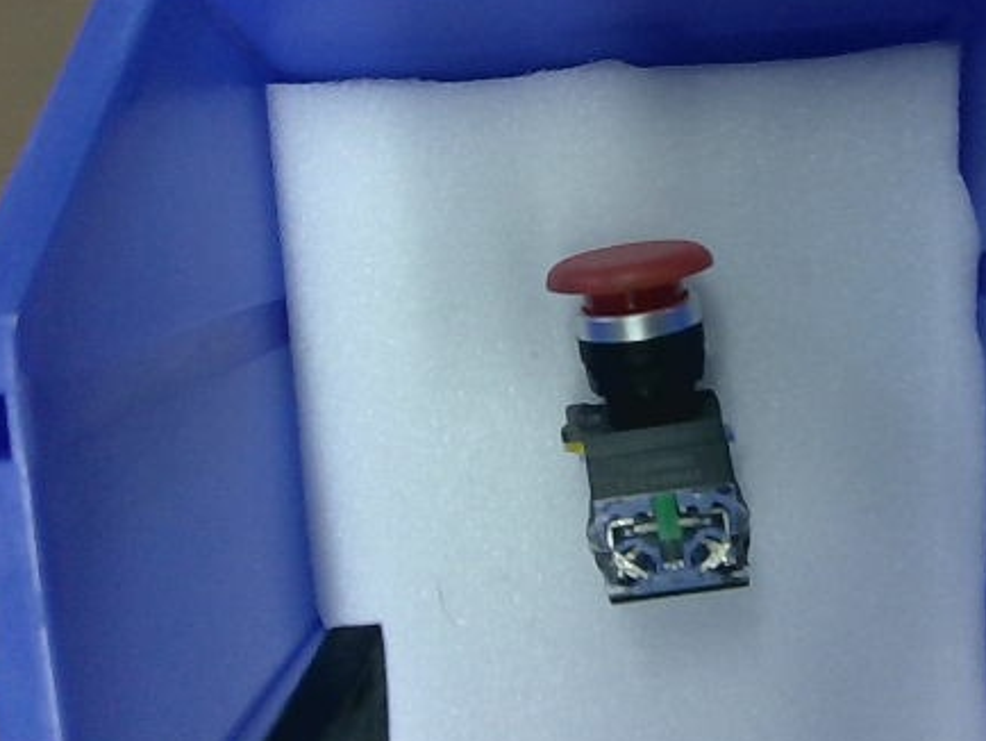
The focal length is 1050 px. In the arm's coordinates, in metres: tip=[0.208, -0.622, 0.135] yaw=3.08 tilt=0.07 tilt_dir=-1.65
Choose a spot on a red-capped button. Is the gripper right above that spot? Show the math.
Red-capped button: pixel (637, 276)
Where the gripper would land: (693, 509)
Offset right in the picture: about -0.011 m
Offset up in the picture: about 0.052 m
Picture right, in the arm's axes = (cos(yaw), sin(yaw)) = (cos(3.08), sin(3.08)) = (-0.998, 0.062)
Picture up, in the arm's axes = (-sin(yaw), cos(yaw)) = (-0.062, -0.998)
Move = offset right * picture right + offset up * picture up = -0.011 * (-0.998, 0.062) + 0.052 * (-0.062, -0.998) = (0.008, -0.053) m
New position = tip + move = (0.208, -0.622) + (0.008, -0.053) = (0.216, -0.675) m
Distance to move = sqrt(0.008^2 + (-0.053)^2) = 0.054 m
Lined up (within 0.02 m)? 0.054 >= 0.02, so no
